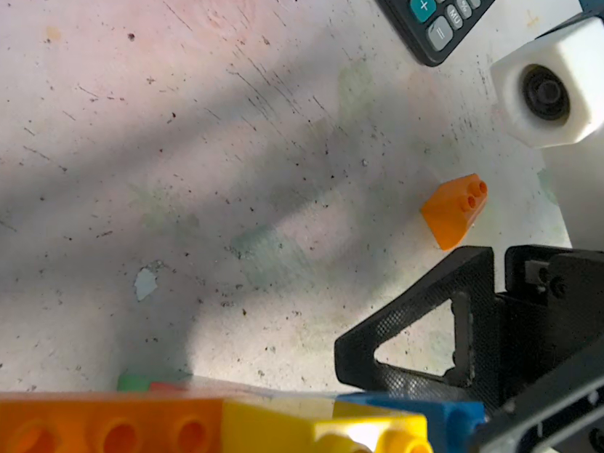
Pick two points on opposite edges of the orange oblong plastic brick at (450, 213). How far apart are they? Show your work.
True size ≈ 4.3 cm
Endpoints: (433, 233), (480, 179)
Size in pixels = sqrt((480 - 433)^2 + (233 - 179)^2) = 72 px
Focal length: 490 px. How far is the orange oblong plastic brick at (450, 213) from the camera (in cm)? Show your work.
Distance = focal length * true size / size in pixels = 490 * 4.3 / 72 = 29.3 cm
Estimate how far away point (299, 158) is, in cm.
26.7
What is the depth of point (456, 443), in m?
0.12
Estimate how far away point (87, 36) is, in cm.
21.3
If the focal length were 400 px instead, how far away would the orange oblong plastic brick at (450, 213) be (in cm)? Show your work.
Distance = focal length * true size / size in pixels = 400 * 4.3 / 72 = 23.9 cm
